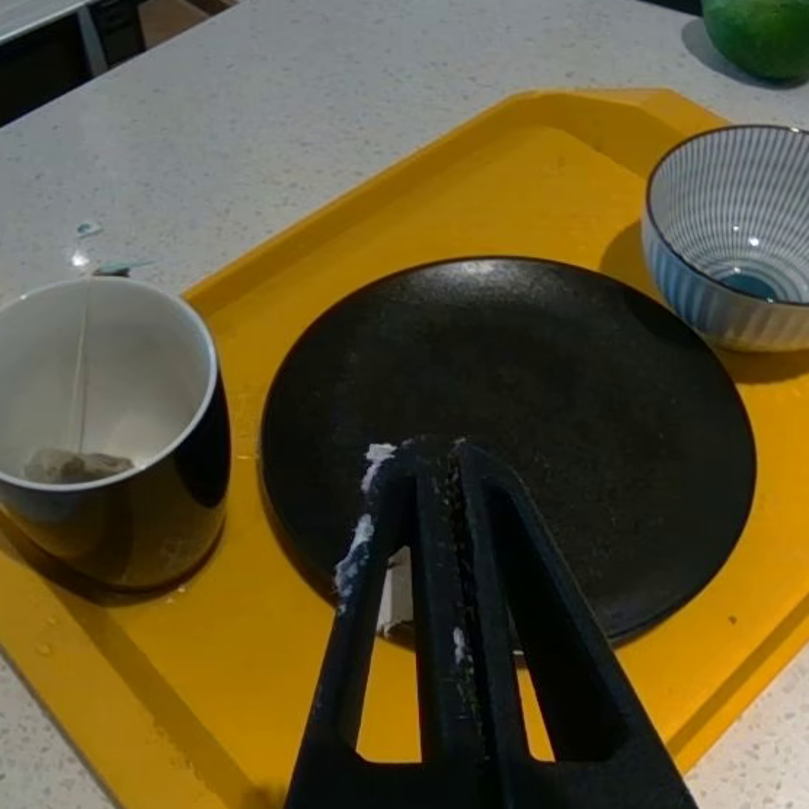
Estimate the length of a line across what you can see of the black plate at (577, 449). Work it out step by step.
Physical size ≈ 20.5 cm
Edge pixels: (268, 396), (754, 480)
Size in pixels = √((754 − 268)² + (480 − 396)²) = 493 px
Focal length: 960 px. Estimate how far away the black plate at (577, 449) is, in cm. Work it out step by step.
Depth = focal length × physical size ÷ size in pixels = 960 × 20.5 ÷ 493 = 39.9 cm
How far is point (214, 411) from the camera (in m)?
0.310
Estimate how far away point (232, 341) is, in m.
0.452
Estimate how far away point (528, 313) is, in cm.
44.6
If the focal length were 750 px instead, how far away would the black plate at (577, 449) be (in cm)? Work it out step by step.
Depth = focal length × physical size ÷ size in pixels = 750 × 20.5 ÷ 493 = 31.2 cm
